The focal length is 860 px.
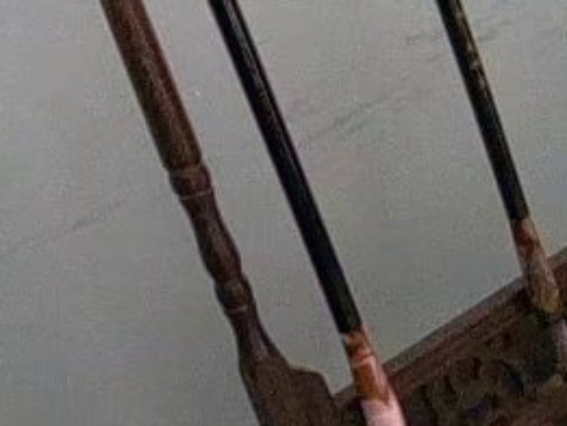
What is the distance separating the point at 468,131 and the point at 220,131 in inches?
5.96

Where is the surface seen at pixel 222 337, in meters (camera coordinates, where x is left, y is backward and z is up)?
(0.033, -0.456, -0.066)

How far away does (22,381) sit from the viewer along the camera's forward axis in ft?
1.35

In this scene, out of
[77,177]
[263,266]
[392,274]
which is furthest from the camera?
[392,274]

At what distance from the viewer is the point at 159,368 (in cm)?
44.3

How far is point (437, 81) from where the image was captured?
1.591 feet

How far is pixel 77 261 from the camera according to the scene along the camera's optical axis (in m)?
0.41

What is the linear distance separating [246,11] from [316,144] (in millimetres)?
80

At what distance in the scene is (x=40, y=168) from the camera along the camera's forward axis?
0.40 metres

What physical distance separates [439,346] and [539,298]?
0.04 metres

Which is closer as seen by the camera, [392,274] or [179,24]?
[179,24]

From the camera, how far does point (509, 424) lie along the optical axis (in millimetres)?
327

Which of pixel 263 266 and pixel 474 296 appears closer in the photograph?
pixel 263 266

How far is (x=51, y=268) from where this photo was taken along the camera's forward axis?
0.41 metres

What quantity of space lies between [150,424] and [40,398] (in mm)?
62

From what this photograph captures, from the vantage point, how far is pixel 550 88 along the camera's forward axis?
520 mm

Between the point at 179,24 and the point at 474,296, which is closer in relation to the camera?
the point at 179,24

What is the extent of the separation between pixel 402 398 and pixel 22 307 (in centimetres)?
19.1

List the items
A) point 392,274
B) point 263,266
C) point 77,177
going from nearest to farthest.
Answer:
point 77,177, point 263,266, point 392,274

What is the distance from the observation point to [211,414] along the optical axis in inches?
18.15

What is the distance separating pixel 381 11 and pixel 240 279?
234mm

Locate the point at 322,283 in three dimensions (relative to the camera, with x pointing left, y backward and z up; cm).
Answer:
(-1.3, -29.7, -2.4)

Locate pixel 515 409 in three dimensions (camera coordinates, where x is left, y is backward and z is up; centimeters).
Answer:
(-8.5, -33.2, -7.3)
